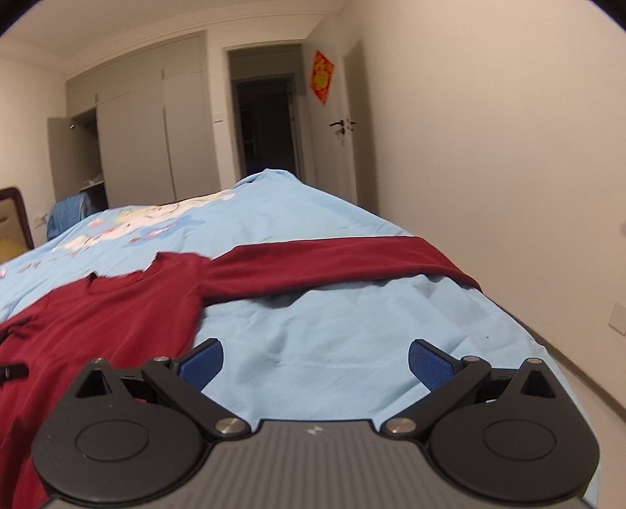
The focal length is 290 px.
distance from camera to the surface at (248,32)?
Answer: approximately 2218 millimetres
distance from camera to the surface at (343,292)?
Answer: approximately 341 millimetres
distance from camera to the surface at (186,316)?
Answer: approximately 321 millimetres
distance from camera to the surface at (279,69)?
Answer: approximately 3384 millimetres
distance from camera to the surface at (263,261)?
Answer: approximately 422 millimetres
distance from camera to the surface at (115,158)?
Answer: approximately 2381 millimetres
